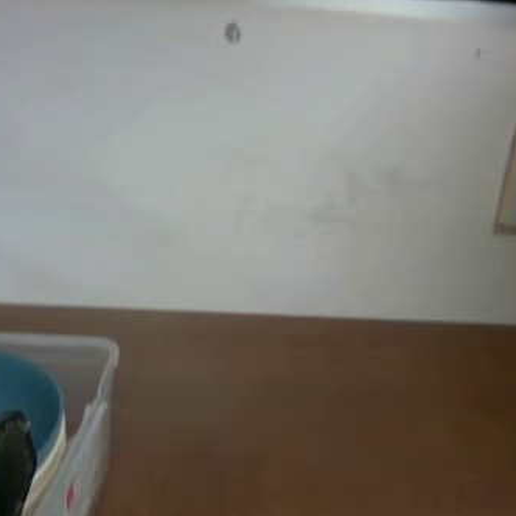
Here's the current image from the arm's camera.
Along the tool axis, the container near (80, 359) sits beyond the tool tip by 0.216 m.
The lateral move that lines the hand up with the container near (80, 359) is 0.139 m left.
